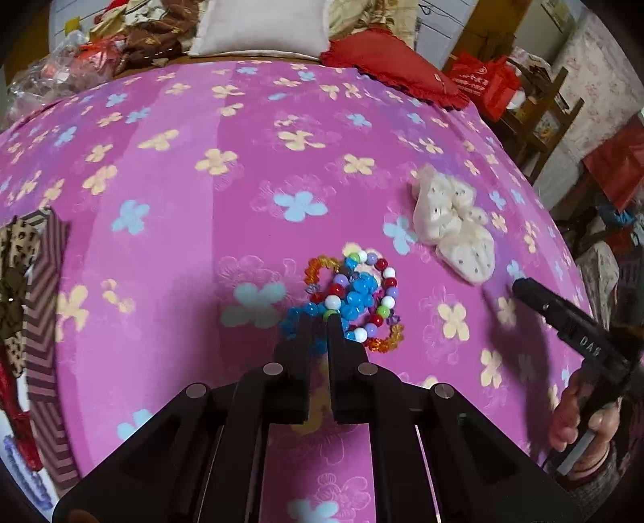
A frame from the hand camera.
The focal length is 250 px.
lens-to-pink flowered bedspread at [181, 160] distance (inches) ... 7.8
the surface at [411, 137] compared to the scrunchie at [455, 225], nearer ... scrunchie at [455, 225]
the surface at [244, 335] camera distance (inches) ... 5.7
the surface at [452, 239] z distance from camera (inches) ... 8.0
